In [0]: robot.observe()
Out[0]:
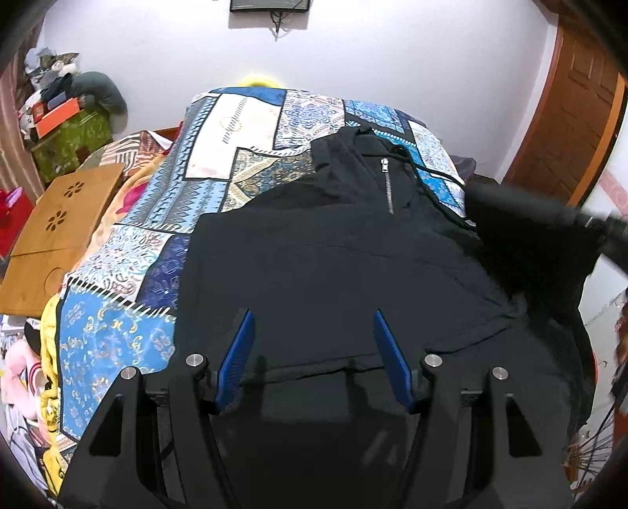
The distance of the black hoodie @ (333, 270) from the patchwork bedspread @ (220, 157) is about 32.8cm.
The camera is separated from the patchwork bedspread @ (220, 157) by 40.9cm.
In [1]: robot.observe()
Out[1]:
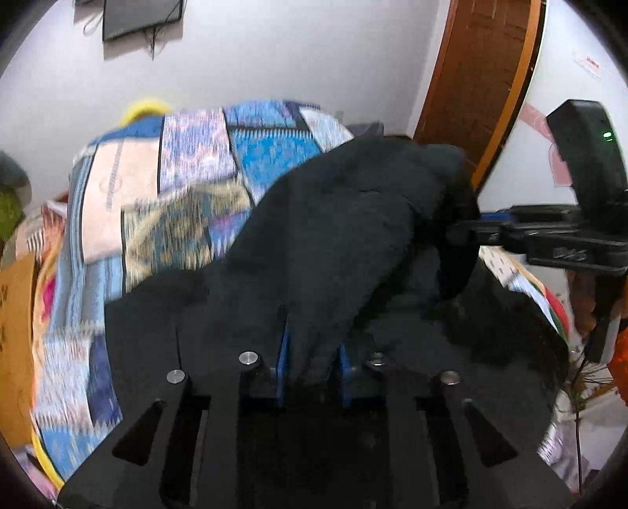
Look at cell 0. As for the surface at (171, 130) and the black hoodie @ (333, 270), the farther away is the surface at (171, 130).
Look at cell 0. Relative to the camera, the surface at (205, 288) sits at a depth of 23.0cm.
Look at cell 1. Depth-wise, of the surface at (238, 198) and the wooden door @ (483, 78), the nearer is the surface at (238, 198).
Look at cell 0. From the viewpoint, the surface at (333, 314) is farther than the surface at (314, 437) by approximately 7.9cm.
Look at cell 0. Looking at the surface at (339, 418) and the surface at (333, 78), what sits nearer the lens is the surface at (339, 418).
